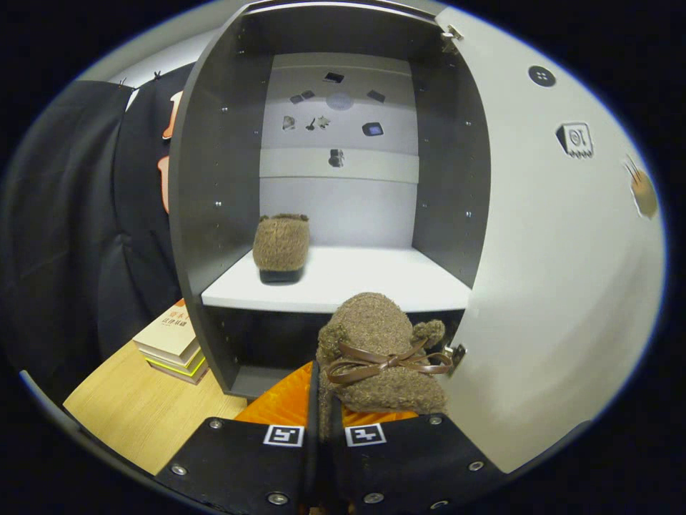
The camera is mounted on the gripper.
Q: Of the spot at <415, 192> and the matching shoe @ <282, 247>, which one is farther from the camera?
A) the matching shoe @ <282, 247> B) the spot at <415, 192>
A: B)
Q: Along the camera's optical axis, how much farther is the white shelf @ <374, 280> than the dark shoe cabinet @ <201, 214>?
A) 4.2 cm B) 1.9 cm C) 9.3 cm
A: C)
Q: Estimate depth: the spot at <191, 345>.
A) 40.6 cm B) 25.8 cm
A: A)
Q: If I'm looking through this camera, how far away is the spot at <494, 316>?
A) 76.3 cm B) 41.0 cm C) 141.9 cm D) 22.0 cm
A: D)
